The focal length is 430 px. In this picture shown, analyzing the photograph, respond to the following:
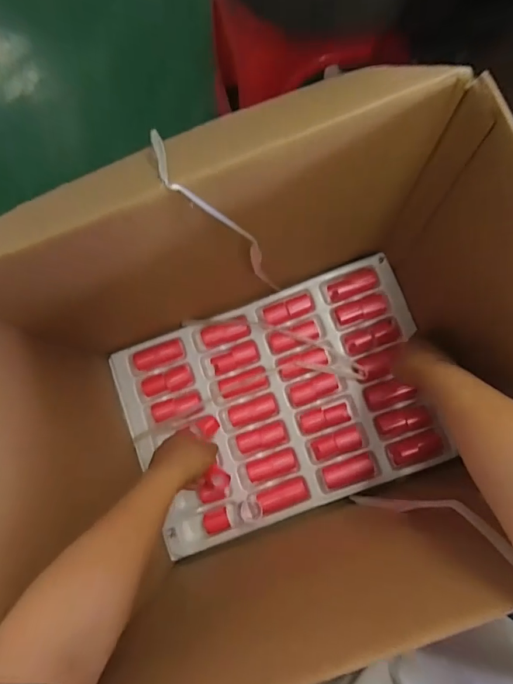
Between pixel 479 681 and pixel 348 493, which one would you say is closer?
pixel 479 681

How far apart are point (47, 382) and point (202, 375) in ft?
0.756

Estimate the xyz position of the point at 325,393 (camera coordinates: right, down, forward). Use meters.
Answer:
(0.102, 0.076, 0.634)

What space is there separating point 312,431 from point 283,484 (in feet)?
0.288

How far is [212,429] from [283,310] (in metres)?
0.208

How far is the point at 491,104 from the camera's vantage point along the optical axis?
331 millimetres

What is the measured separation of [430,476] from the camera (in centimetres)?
63.5

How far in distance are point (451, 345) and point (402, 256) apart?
0.138m

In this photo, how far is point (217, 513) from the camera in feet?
2.037

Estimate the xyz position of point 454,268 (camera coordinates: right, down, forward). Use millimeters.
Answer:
(226, -84, 490)

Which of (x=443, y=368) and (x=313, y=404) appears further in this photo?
(x=313, y=404)

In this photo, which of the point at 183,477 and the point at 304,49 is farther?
the point at 304,49

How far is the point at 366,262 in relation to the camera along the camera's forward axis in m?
0.669

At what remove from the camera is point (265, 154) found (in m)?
0.344

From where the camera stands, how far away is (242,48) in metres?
0.784

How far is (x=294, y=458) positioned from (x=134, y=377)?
0.275 meters

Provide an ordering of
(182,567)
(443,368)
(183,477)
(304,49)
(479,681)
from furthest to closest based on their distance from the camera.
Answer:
(304,49), (182,567), (183,477), (443,368), (479,681)

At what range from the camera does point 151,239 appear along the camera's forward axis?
16.52 inches

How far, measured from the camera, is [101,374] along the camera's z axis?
624 millimetres

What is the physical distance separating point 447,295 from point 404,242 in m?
0.092

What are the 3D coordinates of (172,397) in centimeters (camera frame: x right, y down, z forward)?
(-12.8, 8.4, 65.6)

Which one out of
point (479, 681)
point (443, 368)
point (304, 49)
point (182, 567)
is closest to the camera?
point (479, 681)

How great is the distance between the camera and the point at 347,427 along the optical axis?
24.92 inches
